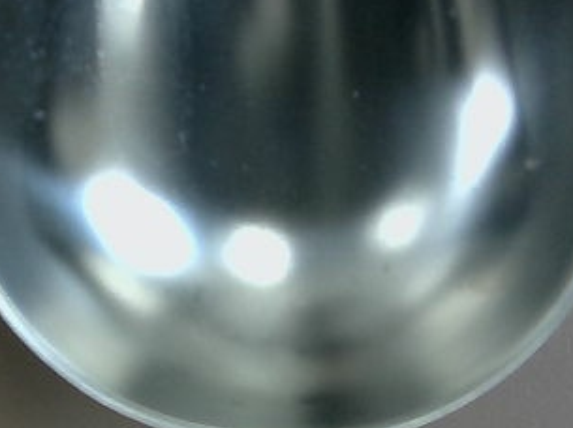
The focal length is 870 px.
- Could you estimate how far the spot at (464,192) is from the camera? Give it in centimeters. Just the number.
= 13.6
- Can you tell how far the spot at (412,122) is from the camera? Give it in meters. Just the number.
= 0.138
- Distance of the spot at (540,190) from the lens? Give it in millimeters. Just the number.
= 136
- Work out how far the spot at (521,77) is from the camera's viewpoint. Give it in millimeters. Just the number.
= 137
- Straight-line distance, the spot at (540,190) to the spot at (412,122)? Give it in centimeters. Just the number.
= 2.2
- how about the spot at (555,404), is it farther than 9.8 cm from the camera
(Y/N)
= Y.
